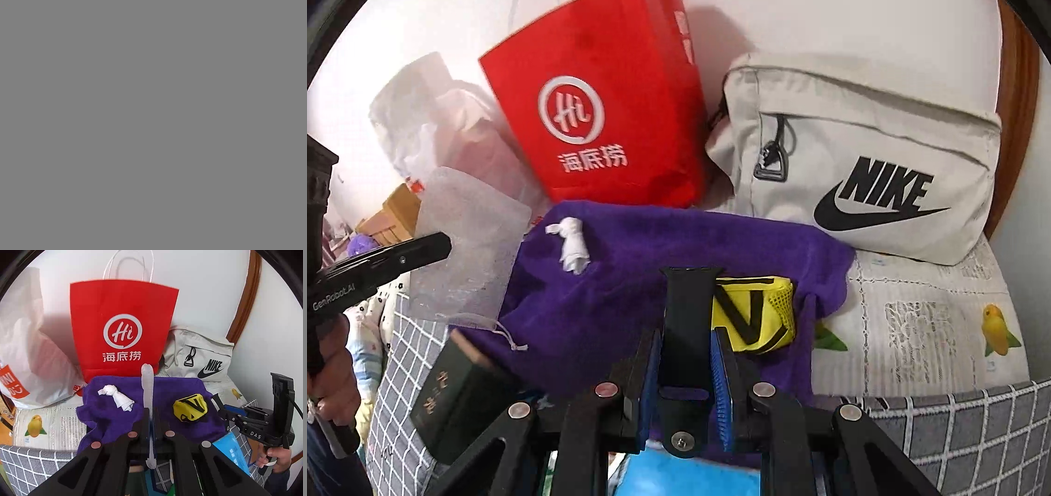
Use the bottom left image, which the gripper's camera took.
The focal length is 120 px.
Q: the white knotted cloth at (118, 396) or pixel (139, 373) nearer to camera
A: the white knotted cloth at (118, 396)
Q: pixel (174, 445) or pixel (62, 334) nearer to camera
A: pixel (174, 445)
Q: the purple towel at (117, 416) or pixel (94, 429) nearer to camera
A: pixel (94, 429)
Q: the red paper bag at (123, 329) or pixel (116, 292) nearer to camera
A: pixel (116, 292)
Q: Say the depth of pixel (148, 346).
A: ~0.280 m
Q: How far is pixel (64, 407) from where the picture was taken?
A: ~0.238 m
